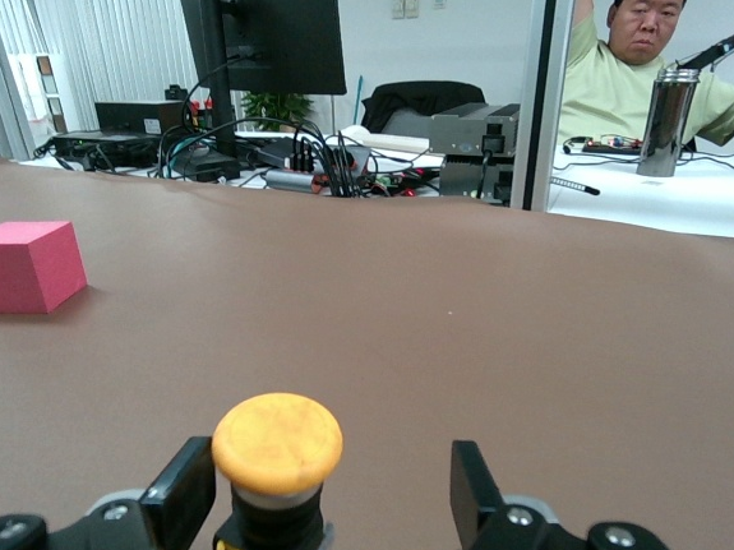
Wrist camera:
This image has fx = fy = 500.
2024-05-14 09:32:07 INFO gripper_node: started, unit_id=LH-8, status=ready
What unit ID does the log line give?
The unit ID is LH-8.

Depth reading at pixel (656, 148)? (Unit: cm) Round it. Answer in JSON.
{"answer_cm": 89}

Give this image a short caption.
Robot gripper at a brown work surface

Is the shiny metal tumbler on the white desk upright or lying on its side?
Upright

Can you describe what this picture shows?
A robot gripper with two black fingers is over a brown surface, near a yellow-orange round-topped object and a pink block, with a cluttered desk and a person in a light green shirt in the background.

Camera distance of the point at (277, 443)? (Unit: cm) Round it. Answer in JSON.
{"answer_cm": 14}

